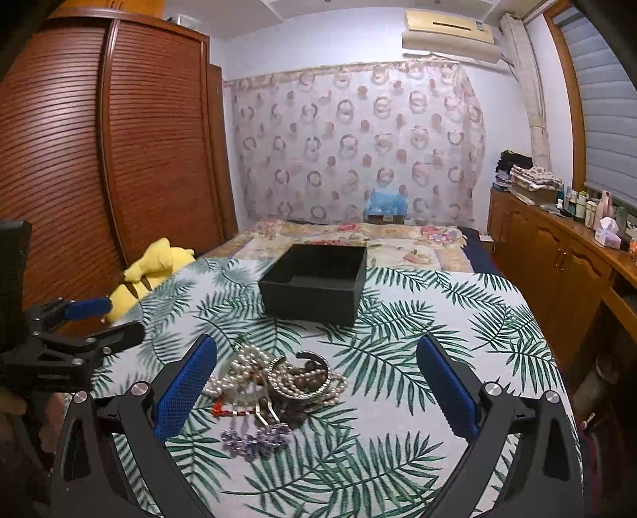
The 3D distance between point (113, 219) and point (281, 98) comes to 182.2 cm.
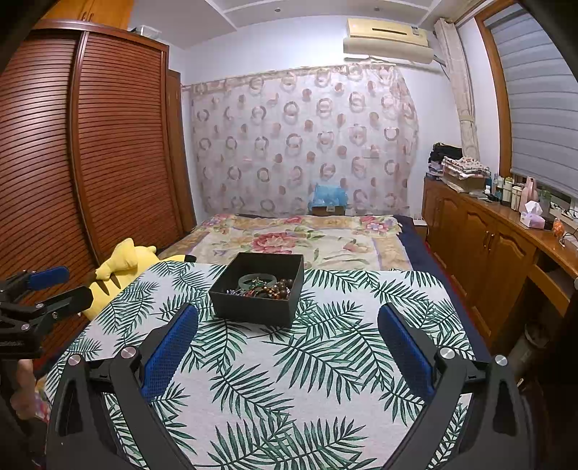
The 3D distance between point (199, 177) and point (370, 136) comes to 182.4 cm.
